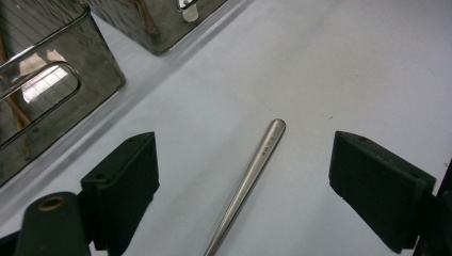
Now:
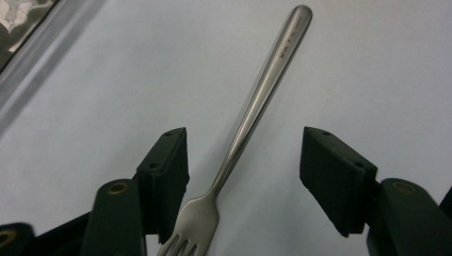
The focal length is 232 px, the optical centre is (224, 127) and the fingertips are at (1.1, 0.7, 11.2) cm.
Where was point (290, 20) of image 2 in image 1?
[269, 129]
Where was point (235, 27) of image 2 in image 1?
[229, 130]
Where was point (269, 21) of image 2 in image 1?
[254, 128]
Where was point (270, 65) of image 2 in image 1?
[254, 161]
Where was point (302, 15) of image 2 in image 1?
[278, 125]
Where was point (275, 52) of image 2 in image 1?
[258, 151]
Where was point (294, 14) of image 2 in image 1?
[273, 124]
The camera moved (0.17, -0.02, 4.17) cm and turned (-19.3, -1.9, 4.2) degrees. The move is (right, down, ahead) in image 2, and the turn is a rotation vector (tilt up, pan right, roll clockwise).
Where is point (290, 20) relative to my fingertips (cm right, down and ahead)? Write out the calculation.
In image 1: (269, 129)
Lens distortion: small
Without the rotation = (269, 129) rotated by (19.3, 1.9, -4.2) degrees = (277, 44)
Shift in y = 44 − 20 = 24 px
Pixels from centre = 44 − 127 = -83 px
Depth = (focal length × move down − pixels from centre × move ahead) / shift = (232 × (-0.02) − (-83) × 4.17) / 24 = (-4.64 − (-346.11)) / 24 = 341.47 / 24 = 14.2 cm
Right of the camera = (x − centre x) × depth / focal length = (290 − 224) × 14.2 / 232 = 4.0 cm
Down from the camera = (y − centre y) × depth / focal length = (20 − 127) × 14.2 / 232 = -6.5 cm
Offset = (right, down, depth) − fingertips = (4.0, -6.5, 14.2) − (1.1, 0.7, 11.2) = (2.9, -7.2, 3.0) cm
Between the fingers? no
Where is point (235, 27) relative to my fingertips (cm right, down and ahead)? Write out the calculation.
In image 1: (229, 130)
Lens distortion: small
Without the rotation = (229, 130) rotated by (19.3, 1.9, -4.2) degrees = (234, 48)
Shift in y = 48 − 27 = 21 px
Pixels from centre = 48 − 127 = -79 px
Depth = (focal length × move down − pixels from centre × move ahead) / shift = (232 × (-0.02) − (-79) × 4.17) / 21 = (-4.64 − (-329.43)) / 21 = 324.79 / 21 = 15.5 cm
Right of the camera = (x − centre x) × depth / focal length = (235 − 224) × 15.5 / 232 = 0.7 cm
Down from the camera = (y − centre y) × depth / focal length = (27 − 127) × 15.5 / 232 = -6.7 cm
Offset = (right, down, depth) − fingertips = (0.7, -6.7, 15.5) − (1.1, 0.7, 11.2) = (-0.4, -7.4, 4.3) cm
Between the fingers? no
